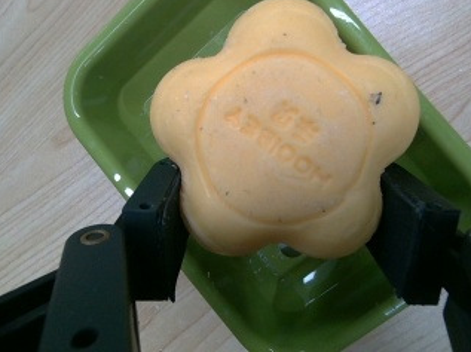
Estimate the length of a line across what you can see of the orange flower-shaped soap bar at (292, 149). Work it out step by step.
Real span ≈ 6.0 cm
Opposite edges: (180, 66), (380, 215)
Span in the image = √((380 - 180)² + (215 - 66)²) = 249 px
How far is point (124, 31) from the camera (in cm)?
9.4
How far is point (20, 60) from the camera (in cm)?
15.0
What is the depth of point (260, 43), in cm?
6.9
